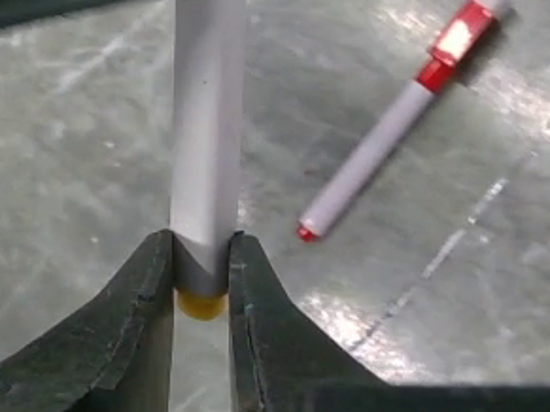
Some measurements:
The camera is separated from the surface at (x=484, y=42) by 267 mm.
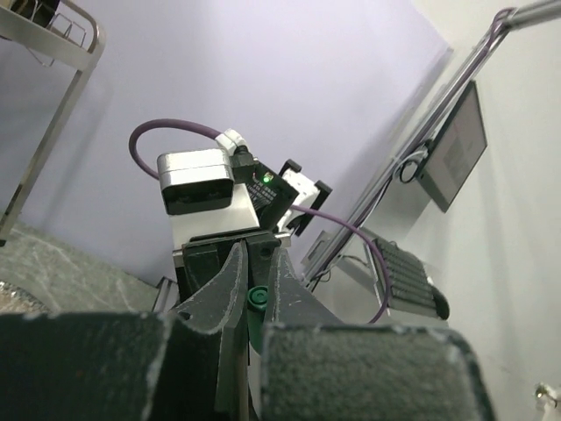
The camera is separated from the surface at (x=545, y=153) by 994 mm.
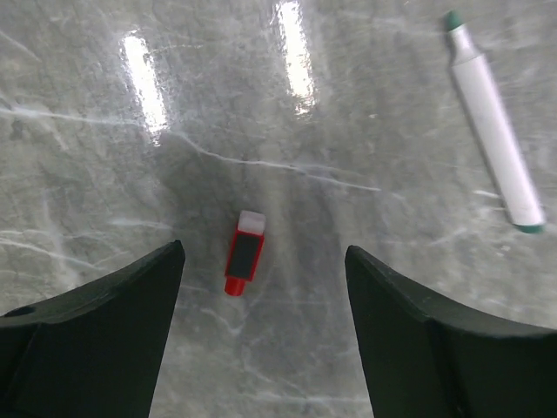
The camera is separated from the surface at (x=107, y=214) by 152 mm.
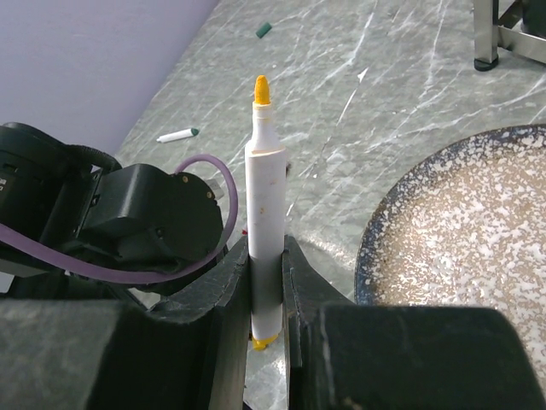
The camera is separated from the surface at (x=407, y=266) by 305 mm.
